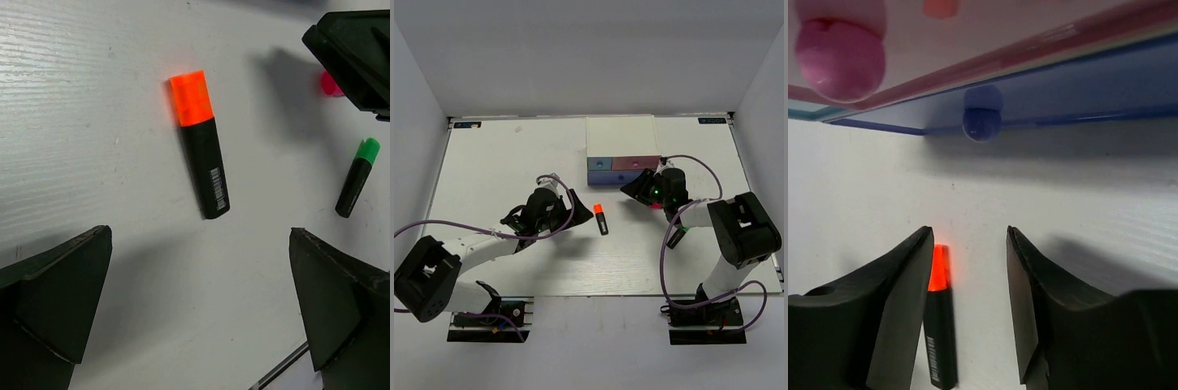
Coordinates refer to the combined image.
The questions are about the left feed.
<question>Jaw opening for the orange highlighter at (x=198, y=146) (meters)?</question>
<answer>0.024 m</answer>
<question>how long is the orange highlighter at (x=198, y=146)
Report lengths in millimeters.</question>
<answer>103 mm</answer>
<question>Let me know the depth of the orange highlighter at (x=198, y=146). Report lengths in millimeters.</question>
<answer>220 mm</answer>
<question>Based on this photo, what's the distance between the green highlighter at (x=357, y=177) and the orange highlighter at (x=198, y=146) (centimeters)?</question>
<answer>25.0 cm</answer>
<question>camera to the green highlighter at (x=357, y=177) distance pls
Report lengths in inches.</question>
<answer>15.2 in</answer>
